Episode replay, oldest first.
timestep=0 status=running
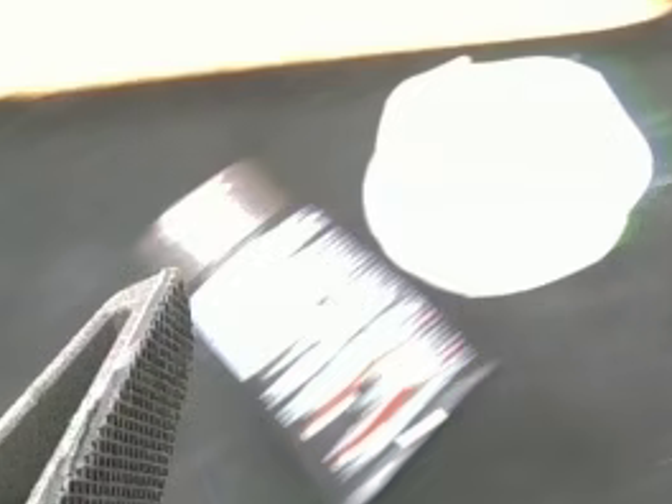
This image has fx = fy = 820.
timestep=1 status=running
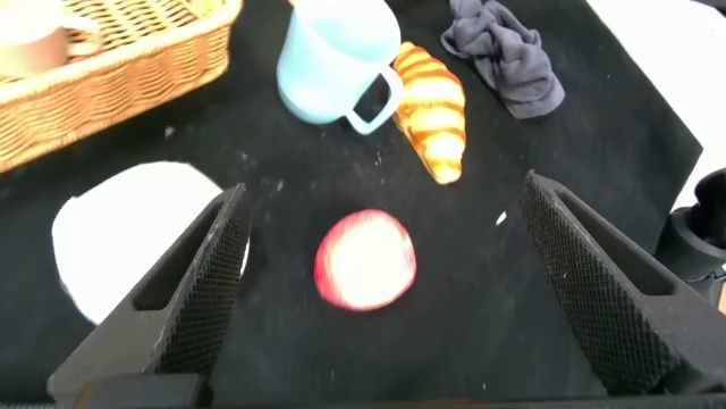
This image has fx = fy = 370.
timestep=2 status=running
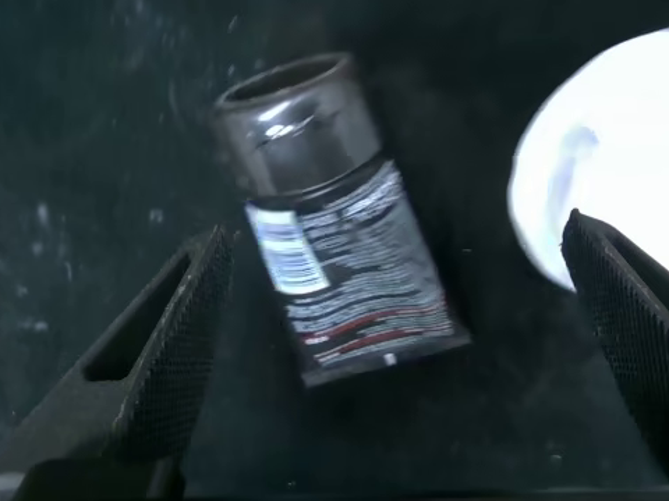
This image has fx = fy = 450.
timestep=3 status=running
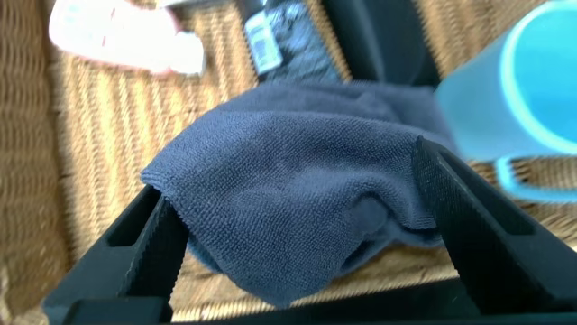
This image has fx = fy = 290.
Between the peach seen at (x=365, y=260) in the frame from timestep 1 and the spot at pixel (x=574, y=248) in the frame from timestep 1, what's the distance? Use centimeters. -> It's about 15.3 cm.
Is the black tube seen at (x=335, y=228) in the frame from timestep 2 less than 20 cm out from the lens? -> Yep
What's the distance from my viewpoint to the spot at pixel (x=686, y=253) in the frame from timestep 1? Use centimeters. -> The depth is 47.0 cm.
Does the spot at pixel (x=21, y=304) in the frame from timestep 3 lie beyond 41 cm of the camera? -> Nope
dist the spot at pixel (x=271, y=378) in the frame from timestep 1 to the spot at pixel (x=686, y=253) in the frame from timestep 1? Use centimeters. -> Around 53.8 cm.
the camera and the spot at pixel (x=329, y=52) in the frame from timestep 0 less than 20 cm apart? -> Nope
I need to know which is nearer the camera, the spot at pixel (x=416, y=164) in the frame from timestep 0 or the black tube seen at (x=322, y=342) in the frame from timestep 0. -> I'd say the black tube seen at (x=322, y=342) in the frame from timestep 0.
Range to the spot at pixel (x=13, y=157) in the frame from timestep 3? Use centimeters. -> That's 20.5 cm.
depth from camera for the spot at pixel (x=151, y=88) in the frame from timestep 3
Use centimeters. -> It's roughly 24.4 cm from the lens.
